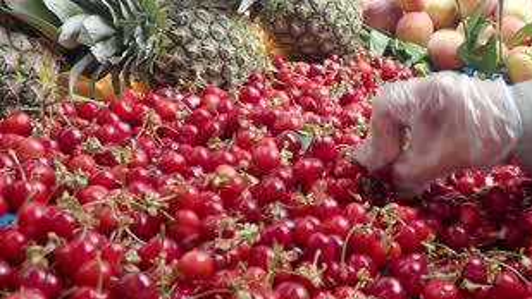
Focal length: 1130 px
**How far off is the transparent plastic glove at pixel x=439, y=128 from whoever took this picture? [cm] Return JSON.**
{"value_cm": 85.8}

